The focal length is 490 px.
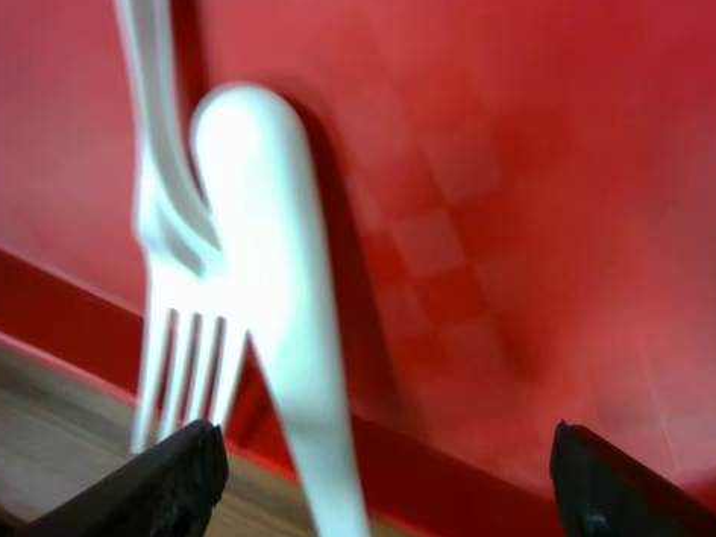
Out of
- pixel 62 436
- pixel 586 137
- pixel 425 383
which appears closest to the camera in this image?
pixel 586 137

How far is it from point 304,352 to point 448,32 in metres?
0.066

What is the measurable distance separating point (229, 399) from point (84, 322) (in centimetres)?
4.3

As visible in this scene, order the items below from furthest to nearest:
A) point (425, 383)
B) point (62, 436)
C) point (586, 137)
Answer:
point (62, 436) → point (425, 383) → point (586, 137)

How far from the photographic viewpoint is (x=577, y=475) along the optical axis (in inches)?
3.23

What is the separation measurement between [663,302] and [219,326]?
9.4cm

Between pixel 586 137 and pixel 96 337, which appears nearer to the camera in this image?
pixel 586 137

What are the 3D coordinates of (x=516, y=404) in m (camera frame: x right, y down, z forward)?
(0.036, 0.031, 0.109)

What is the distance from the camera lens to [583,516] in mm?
80

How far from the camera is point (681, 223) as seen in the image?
0.083m

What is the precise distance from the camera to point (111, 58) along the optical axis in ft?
0.331

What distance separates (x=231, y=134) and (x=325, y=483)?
0.253 feet

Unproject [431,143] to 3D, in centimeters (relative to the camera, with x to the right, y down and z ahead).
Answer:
(1.4, -2.3, 9.0)

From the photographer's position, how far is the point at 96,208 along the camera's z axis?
0.119m

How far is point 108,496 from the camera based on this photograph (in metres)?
0.064

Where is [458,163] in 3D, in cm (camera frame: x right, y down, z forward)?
(1.9, -1.9, 9.0)

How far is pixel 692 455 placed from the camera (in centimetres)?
10.2

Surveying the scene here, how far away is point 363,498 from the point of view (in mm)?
115

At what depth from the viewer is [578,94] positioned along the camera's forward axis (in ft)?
0.259

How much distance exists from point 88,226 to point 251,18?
0.066 m

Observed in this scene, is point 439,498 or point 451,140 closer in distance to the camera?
point 451,140

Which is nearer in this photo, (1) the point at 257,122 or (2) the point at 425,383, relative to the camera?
(1) the point at 257,122

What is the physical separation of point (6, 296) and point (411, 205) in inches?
4.17
